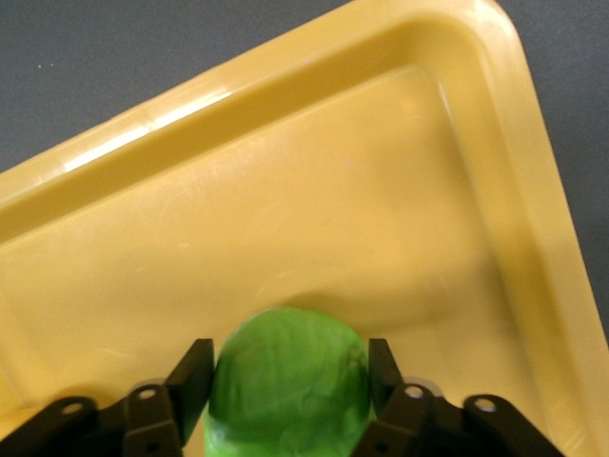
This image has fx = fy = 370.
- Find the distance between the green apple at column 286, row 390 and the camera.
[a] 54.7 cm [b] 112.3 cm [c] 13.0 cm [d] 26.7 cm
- c
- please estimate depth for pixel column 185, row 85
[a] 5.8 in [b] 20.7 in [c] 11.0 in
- a
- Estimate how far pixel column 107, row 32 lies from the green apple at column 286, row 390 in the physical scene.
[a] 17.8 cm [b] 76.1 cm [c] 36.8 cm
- a
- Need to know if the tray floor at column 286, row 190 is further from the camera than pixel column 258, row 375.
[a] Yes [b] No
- a
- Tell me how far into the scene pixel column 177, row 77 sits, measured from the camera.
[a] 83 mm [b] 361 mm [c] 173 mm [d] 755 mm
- c
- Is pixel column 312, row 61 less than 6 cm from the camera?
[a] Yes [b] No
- b
